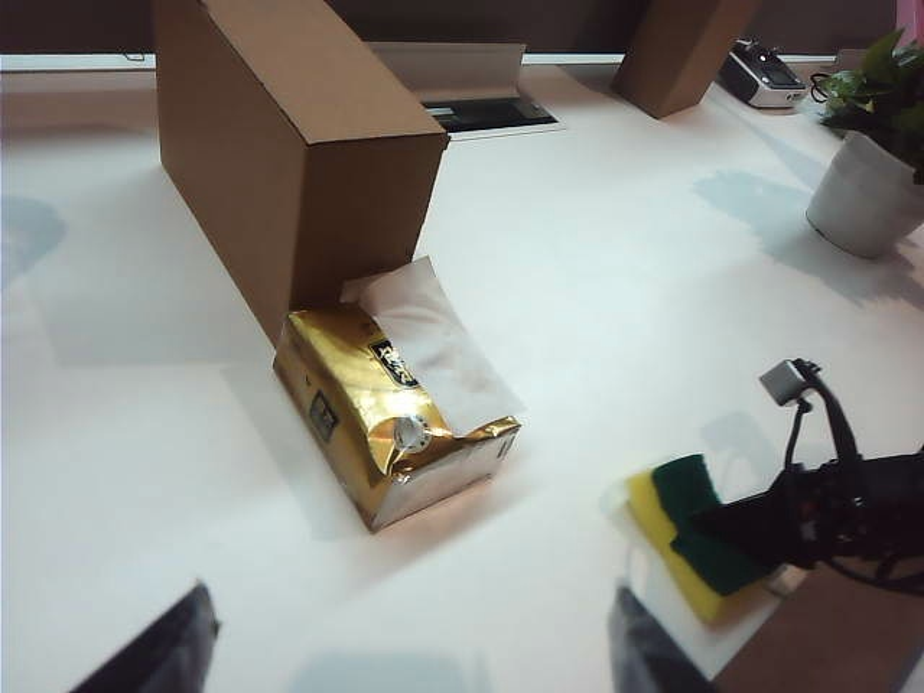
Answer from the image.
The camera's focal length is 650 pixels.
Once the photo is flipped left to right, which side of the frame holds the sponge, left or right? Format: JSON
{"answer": "left"}
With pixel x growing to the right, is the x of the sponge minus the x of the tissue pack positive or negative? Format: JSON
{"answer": "positive"}
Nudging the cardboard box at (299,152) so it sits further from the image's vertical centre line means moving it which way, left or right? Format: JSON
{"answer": "left"}
